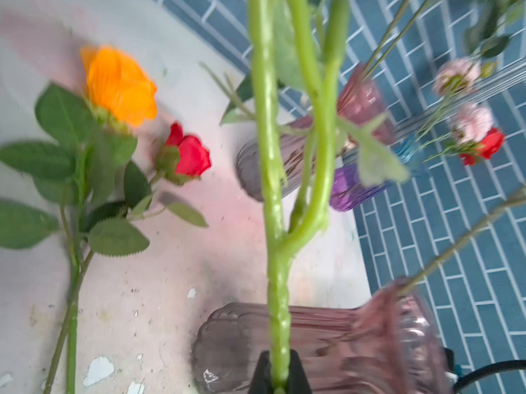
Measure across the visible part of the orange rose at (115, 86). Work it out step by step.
True size ~ 5.4 cm
Edge pixels: (102, 107), (133, 60)
Apparent size = sqrt((133 - 102)**2 + (107 - 60)**2) = 56 px
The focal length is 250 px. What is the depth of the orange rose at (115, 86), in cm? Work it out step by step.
Distance = focal length * true size / apparent size = 250 * 5.4 / 56 = 24.1 cm
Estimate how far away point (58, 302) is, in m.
0.20
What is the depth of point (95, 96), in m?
0.23
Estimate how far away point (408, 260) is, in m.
0.70
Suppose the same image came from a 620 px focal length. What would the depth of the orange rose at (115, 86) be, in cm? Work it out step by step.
Distance = focal length * true size / apparent size = 620 * 5.4 / 56 = 59.8 cm
